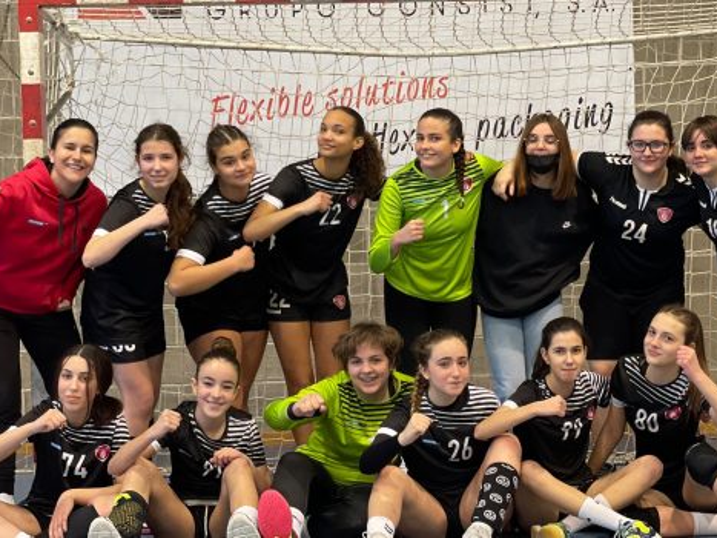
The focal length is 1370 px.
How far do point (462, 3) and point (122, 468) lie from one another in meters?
3.60

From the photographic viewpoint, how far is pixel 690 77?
765 cm

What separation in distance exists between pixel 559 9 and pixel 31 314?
3436mm

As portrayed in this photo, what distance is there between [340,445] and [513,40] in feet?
10.0

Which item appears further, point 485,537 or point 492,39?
point 492,39

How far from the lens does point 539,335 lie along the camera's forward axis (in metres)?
5.58

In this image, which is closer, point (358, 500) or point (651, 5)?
point (358, 500)

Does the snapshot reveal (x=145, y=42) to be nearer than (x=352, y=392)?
No

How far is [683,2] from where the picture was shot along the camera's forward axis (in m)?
7.61

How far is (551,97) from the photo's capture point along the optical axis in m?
7.30

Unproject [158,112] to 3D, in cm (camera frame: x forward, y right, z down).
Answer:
(729, -106, -83)

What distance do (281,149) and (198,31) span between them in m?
0.79

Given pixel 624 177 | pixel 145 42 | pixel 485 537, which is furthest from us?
pixel 145 42

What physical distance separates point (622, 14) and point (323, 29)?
1.65 meters

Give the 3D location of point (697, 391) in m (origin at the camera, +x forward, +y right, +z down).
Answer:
(5.19, 1.29, 0.47)

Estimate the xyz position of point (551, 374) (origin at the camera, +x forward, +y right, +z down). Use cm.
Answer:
(518, 73, 40)

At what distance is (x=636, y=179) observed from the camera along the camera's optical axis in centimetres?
549

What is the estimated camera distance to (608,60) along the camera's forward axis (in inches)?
290

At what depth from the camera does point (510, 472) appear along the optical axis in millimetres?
4863

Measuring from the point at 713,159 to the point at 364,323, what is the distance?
1.47 m

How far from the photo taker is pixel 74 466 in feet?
16.5

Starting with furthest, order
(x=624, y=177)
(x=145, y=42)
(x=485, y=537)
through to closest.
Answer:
(x=145, y=42)
(x=624, y=177)
(x=485, y=537)

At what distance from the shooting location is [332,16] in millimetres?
7432
